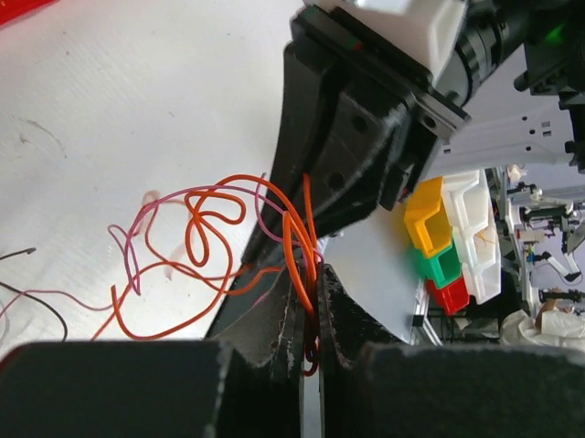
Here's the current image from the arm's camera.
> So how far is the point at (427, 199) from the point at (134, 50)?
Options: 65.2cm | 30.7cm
65.2cm
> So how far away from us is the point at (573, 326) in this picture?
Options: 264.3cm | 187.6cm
264.3cm
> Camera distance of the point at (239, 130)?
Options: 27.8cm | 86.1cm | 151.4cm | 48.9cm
48.9cm
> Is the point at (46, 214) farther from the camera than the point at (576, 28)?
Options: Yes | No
Yes
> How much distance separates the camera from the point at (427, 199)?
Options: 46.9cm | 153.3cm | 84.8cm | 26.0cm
84.8cm
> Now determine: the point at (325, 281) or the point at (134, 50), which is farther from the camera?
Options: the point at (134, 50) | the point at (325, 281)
the point at (134, 50)
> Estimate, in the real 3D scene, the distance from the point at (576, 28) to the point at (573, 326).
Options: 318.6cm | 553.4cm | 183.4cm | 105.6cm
318.6cm
